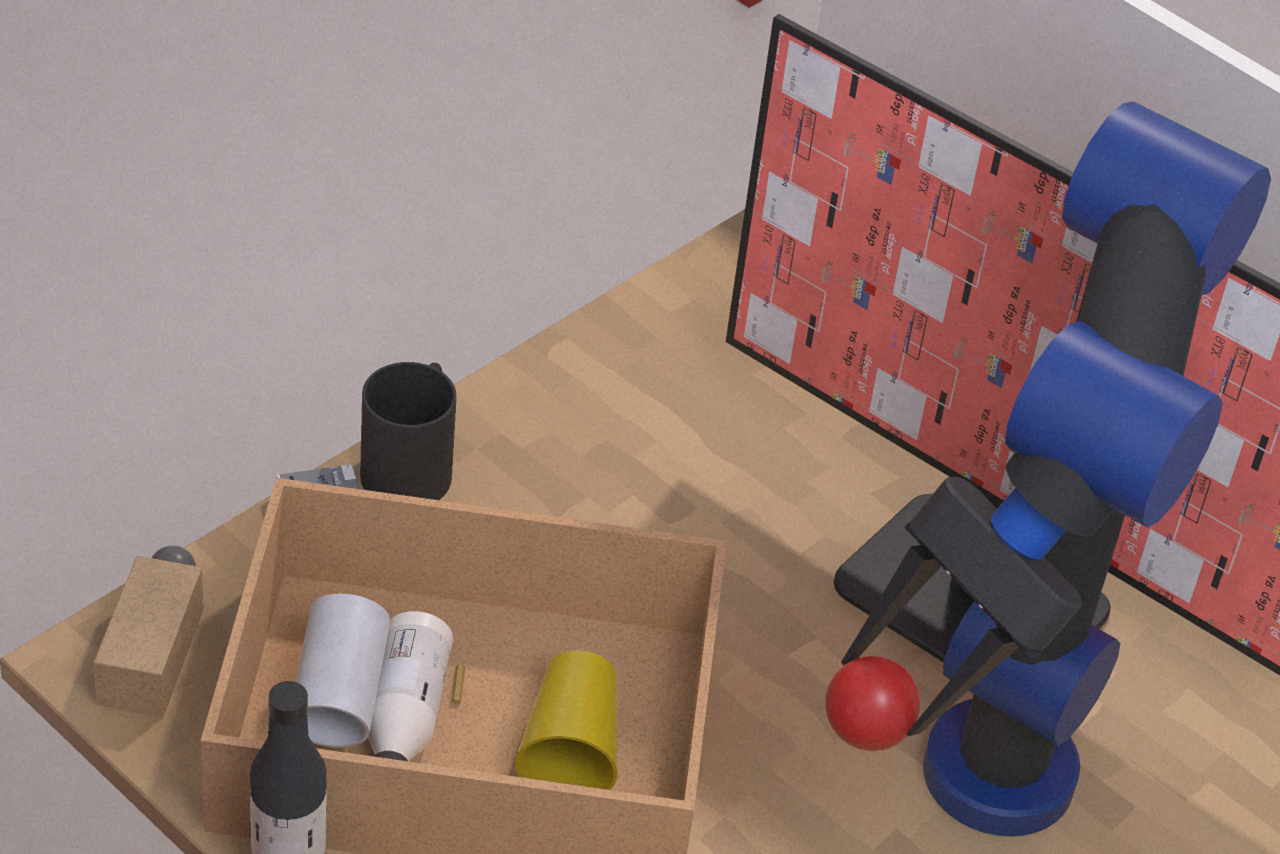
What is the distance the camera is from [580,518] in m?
2.635

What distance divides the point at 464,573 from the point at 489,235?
1660mm

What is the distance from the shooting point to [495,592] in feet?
8.310

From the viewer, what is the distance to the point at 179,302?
3967mm

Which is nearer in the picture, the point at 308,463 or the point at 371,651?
the point at 371,651

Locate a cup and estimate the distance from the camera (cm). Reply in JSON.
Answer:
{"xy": [573, 724], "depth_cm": 234.5}

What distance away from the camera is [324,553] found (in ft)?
8.274

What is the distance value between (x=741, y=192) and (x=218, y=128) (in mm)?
796

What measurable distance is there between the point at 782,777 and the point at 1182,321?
0.678 m

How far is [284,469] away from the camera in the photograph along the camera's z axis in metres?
3.752

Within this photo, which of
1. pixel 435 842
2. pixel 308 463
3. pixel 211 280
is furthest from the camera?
pixel 211 280

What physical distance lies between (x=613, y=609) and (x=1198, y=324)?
60.2 cm

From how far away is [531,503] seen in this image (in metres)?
2.644

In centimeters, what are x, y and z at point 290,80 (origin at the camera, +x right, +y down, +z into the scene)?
(-54.0, -53.5, 434.6)

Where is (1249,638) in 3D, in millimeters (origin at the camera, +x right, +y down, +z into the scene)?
(519, 180, 2395)

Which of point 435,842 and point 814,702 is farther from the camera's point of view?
point 814,702

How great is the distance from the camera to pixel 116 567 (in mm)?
3603

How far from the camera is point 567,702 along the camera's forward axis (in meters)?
2.366
